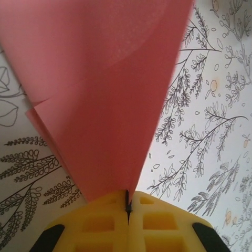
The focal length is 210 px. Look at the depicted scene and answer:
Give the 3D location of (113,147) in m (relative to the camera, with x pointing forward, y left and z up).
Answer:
(0.095, 0.006, -0.010)

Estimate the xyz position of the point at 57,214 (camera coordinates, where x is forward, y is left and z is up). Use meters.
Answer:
(0.086, 0.029, -0.038)

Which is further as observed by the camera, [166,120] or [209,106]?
[209,106]

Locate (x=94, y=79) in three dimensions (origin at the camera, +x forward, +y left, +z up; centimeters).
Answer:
(8.6, 1.3, 1.9)

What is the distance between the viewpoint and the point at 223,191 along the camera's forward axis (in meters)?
0.188

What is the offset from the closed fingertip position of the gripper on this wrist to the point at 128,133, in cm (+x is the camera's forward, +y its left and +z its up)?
(0.4, 0.0, 3.1)

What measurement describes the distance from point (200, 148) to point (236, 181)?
0.084 m

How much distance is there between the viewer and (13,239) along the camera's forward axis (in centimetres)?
7.6

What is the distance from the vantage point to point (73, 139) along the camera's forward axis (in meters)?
0.085

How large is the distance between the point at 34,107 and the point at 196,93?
10.5 centimetres

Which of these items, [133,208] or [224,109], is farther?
[224,109]

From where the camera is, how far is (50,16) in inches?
2.84

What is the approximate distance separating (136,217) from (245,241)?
25.0cm

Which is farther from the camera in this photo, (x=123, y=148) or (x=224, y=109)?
(x=224, y=109)

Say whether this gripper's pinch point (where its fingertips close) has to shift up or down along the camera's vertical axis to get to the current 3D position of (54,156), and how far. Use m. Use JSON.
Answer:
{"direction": "up", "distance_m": 0.022}

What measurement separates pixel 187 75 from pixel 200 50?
21 mm

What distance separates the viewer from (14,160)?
2.87 inches

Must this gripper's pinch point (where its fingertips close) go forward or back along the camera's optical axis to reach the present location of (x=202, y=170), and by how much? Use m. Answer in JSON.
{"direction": "forward", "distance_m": 0.064}

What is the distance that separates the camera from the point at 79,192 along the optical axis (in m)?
0.092

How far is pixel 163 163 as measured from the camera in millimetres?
127

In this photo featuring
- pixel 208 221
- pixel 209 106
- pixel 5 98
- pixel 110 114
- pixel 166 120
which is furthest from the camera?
pixel 208 221

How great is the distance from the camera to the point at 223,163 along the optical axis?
18.0cm

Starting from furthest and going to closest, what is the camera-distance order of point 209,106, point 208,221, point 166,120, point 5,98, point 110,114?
1. point 208,221
2. point 209,106
3. point 166,120
4. point 110,114
5. point 5,98

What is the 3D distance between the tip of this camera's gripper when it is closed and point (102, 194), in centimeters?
1.3

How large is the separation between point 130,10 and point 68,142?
0.210 feet

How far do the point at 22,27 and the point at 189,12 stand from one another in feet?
0.325

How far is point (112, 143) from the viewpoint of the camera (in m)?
0.095
